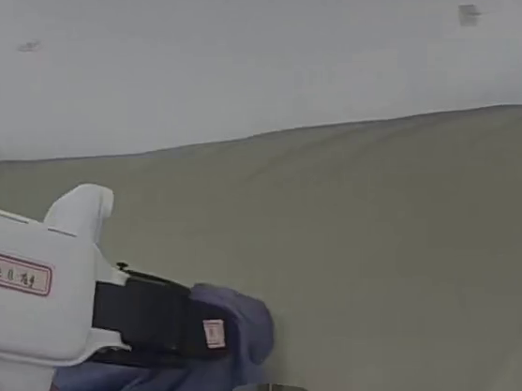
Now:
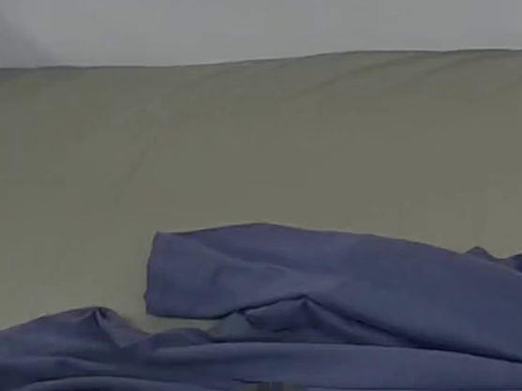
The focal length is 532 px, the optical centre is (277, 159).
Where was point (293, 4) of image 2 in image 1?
[225, 85]
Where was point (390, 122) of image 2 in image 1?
[322, 211]
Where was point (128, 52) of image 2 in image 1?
[68, 143]
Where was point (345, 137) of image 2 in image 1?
[278, 233]
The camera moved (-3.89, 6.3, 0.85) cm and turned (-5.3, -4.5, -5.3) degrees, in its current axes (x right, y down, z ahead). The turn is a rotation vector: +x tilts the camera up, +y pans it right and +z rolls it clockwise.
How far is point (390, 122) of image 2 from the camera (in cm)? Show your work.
Match in image 1: (322, 211)
Lens distortion: small
Without the rotation = (322, 211) rotated by (5.3, 4.5, 5.3) degrees = (361, 168)
Parallax in y = 168 − 122 = 46 px
Pixels from centre = 168 − 159 = 9 px
Depth = (focal length × move down − pixels from centre × move ahead) ÷ parallax = (532 × 6.3 − 9 × 0.85) ÷ 46 = (3351.6 − 7.65) ÷ 46 = 3343.95 ÷ 46 = 72.7 cm
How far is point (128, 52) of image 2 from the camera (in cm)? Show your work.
Match in image 1: (68, 143)
Lens distortion: too large to triangulate
Depth by eye ≈ 126.8 cm
